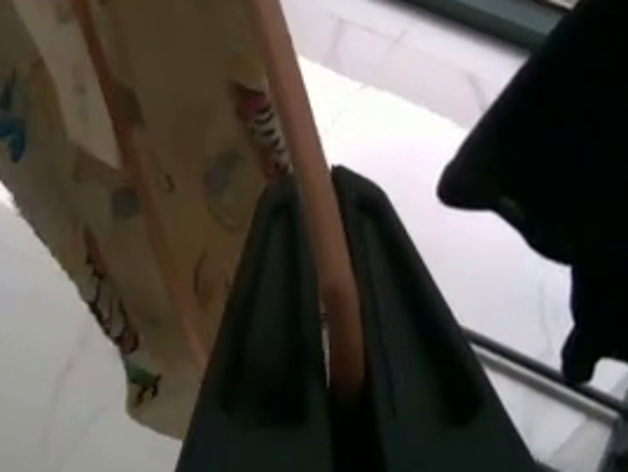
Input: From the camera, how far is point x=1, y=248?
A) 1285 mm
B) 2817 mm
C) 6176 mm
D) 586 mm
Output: A
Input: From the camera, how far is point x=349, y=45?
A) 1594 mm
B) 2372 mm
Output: A
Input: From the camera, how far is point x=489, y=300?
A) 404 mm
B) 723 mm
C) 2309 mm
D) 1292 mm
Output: D
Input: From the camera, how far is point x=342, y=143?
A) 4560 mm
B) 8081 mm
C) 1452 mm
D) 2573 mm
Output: C
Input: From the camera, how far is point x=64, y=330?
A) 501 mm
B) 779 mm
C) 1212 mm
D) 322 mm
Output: C
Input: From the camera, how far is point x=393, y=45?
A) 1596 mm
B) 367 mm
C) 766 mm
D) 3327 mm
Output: A
